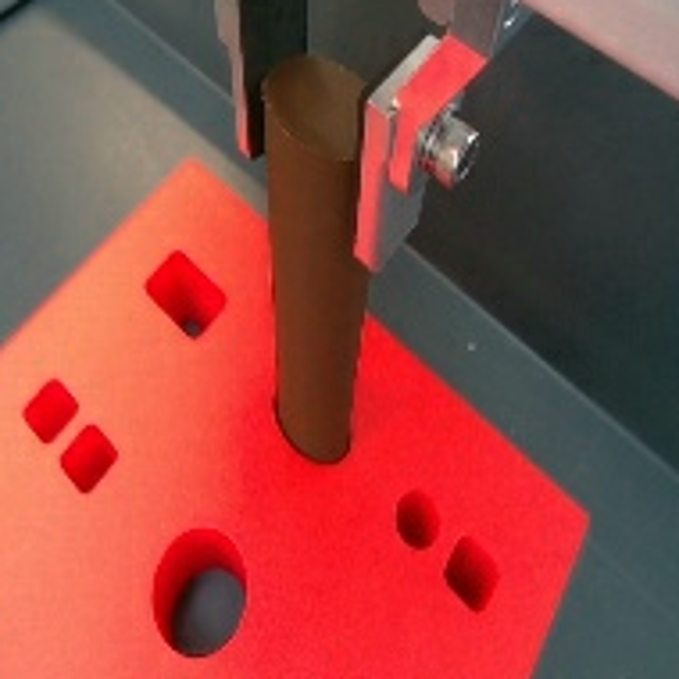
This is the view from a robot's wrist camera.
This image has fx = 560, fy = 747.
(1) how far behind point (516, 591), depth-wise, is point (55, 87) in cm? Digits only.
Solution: 14.0
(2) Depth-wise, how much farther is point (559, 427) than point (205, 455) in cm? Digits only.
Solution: 8.1
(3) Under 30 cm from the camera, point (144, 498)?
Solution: Yes.
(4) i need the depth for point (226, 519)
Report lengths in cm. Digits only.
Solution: 22.3
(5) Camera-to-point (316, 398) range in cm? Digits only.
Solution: 20.3
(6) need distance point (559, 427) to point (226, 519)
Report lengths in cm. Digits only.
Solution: 18.7
